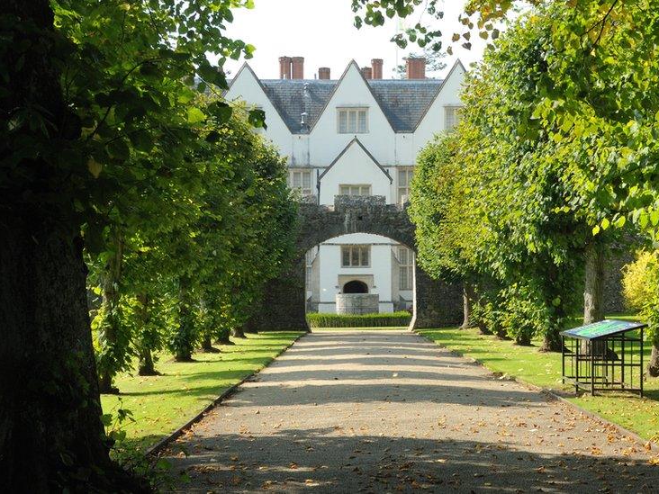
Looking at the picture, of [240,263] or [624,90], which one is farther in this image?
[240,263]

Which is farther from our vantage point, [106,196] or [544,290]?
[544,290]

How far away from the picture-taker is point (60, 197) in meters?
6.63

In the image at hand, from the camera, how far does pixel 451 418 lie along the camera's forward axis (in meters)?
13.9

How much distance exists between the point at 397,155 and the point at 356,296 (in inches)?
436

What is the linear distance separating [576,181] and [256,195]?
2011cm

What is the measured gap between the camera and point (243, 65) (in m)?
64.7

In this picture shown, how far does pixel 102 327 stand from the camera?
17.8 m

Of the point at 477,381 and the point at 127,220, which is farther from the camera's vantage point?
the point at 477,381

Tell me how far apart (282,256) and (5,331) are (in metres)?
35.2

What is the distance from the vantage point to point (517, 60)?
22059 millimetres

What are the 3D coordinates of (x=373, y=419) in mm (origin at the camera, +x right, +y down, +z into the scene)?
(594, 2349, 13972)

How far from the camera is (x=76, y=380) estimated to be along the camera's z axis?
738 cm

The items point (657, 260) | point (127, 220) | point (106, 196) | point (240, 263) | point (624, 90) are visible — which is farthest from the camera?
point (240, 263)

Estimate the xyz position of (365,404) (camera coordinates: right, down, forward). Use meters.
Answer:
(0.57, 2.46, 16.07)

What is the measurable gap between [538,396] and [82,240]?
11004 mm

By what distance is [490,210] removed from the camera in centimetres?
2421

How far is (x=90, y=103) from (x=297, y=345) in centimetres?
2942

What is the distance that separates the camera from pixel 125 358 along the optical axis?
1784cm

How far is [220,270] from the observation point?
1073 inches

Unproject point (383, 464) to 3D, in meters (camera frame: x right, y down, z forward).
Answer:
(0.54, 2.15, 10.13)

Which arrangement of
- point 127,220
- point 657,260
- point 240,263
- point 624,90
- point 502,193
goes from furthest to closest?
point 240,263 > point 502,193 > point 657,260 > point 624,90 > point 127,220

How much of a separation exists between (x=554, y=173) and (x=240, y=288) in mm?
16593
